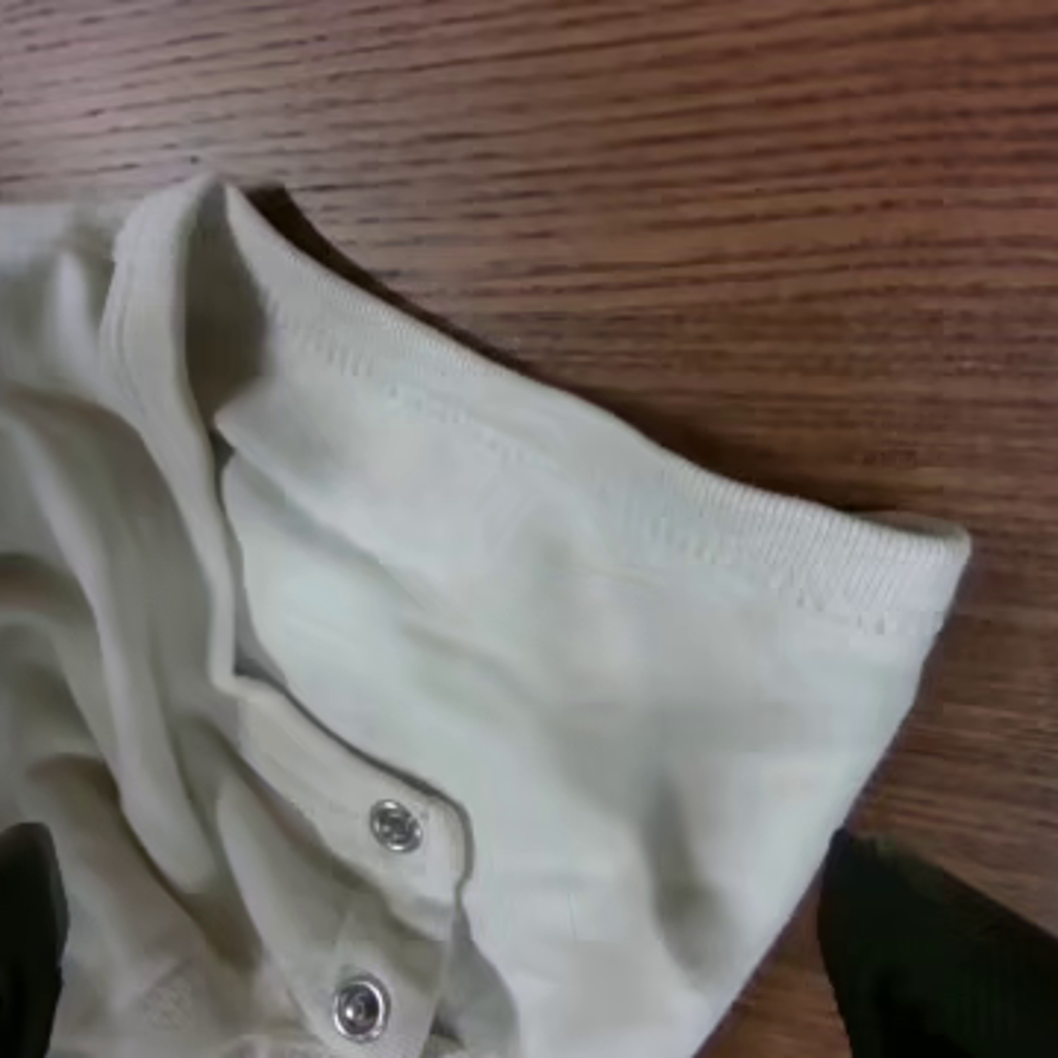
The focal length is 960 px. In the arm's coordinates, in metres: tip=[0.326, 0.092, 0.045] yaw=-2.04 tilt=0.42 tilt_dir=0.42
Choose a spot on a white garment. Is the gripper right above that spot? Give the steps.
White garment: at (221, 574)
Spot straight below the gripper: (579, 699)
Gap right in the image ≈ -0.063 m
Gap up in the image ≈ 0.014 m
Image right, in the arm's axes = (cos(yaw), sin(yaw)) = (cos(-2.04), sin(-2.04)) = (-0.452, -0.892)
Image up, in the arm's axes = (-sin(yaw), cos(yaw)) = (0.892, -0.452)
Move = gap right × image right + gap up × image up = -0.063 × (-0.452, -0.892) + 0.014 × (0.892, -0.452) = (0.041, 0.050) m
New position = tip + move = (0.326, 0.092) + (0.041, 0.050) = (0.367, 0.142) m
Distance to move = √(0.041² + 0.050²) = 0.065 m
Lined up (within 0.02 m)? 0.065 ≥ 0.02, so no
